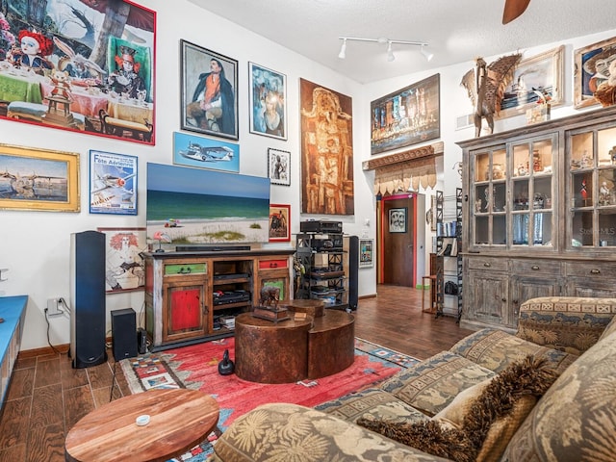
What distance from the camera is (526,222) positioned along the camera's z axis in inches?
141

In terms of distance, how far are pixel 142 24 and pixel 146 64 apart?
1.42 feet

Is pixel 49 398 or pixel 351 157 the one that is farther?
pixel 351 157

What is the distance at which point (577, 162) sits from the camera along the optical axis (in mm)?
3232

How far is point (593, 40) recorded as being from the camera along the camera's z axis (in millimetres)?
3457

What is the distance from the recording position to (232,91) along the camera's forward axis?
4.30 meters

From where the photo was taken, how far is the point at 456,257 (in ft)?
15.0

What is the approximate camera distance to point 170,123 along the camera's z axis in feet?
12.6

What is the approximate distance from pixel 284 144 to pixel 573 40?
11.7 feet

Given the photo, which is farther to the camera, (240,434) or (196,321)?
(196,321)

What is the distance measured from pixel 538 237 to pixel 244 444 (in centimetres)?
378

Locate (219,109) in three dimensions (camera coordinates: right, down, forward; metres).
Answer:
(-1.12, -1.56, 4.19)

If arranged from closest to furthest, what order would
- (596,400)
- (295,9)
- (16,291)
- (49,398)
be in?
(596,400), (49,398), (16,291), (295,9)

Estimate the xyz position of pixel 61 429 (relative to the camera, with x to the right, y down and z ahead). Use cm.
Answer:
(-143, 115, 190)

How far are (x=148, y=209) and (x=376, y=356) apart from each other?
2.69 meters

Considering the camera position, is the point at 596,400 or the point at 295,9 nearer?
the point at 596,400

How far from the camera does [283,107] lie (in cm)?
483

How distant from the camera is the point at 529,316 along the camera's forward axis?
6.11 ft

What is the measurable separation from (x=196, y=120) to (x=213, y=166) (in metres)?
0.57

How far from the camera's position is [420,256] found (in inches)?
304

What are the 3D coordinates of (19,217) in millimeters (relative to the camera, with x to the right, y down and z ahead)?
(-2601, -126, 2961)

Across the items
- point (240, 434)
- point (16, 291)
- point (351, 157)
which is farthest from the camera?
point (351, 157)

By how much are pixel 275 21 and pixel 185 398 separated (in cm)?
438
